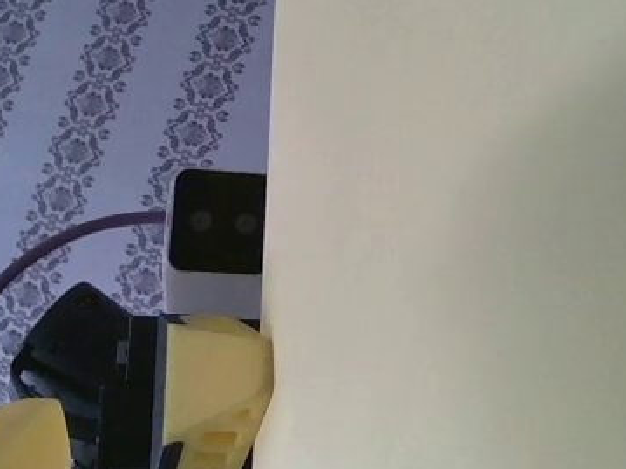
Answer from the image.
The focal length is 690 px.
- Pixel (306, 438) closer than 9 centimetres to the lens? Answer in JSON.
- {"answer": false}
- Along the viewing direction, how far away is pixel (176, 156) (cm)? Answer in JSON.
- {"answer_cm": 79}
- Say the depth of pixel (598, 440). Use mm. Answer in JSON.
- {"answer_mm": 71}
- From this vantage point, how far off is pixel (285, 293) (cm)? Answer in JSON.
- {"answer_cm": 17}
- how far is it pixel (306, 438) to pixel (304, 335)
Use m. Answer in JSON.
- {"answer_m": 0.02}
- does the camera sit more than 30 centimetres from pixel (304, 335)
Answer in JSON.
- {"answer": false}
